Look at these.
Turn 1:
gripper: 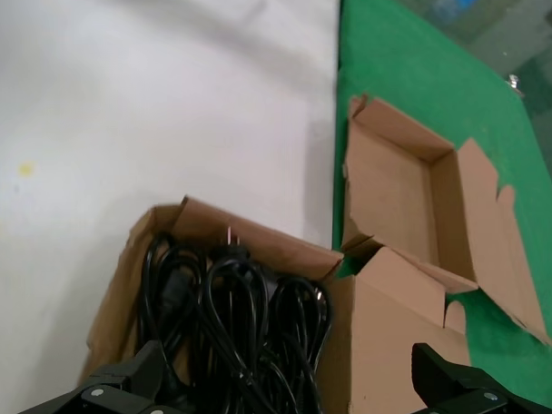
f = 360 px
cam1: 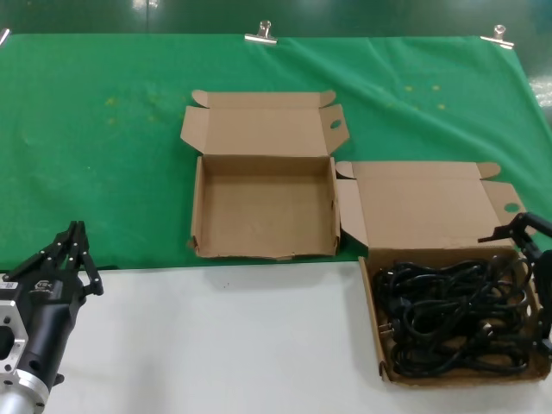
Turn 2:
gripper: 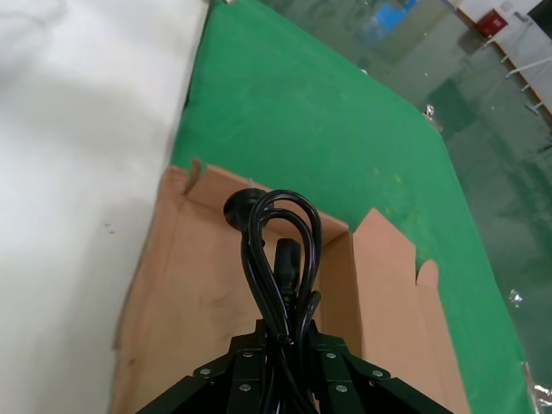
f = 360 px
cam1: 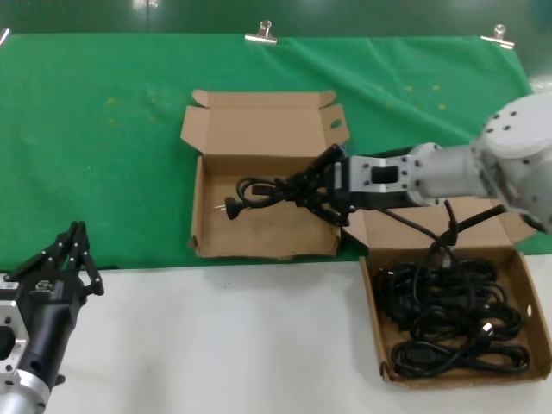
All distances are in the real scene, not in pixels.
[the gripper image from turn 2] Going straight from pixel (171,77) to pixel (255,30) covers 23 cm.
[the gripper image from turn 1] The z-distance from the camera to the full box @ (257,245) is 35 cm.
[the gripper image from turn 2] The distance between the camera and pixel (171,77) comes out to 47 cm.
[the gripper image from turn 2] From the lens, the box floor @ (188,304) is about 30 cm away.
